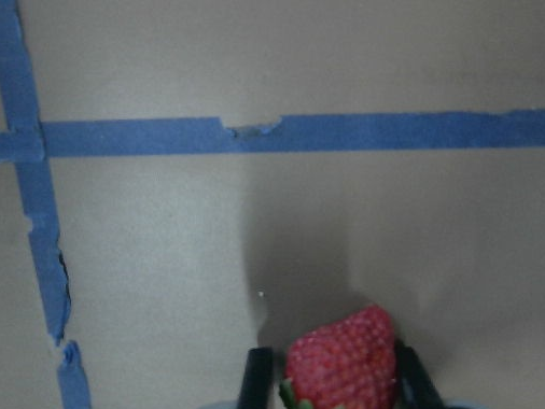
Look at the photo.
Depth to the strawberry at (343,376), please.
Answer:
The camera is 131 mm from the strawberry at (343,376).
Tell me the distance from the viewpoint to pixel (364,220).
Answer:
About 139 mm from the camera.
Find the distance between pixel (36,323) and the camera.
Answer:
Approximately 158 mm.
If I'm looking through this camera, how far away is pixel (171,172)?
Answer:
Depth: 140 mm.
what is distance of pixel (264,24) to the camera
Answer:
I'd estimate 125 mm.
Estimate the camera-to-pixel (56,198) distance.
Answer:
145 mm, roughly.
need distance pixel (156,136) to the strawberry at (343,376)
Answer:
81 mm
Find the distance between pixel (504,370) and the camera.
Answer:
Maybe 149 mm.
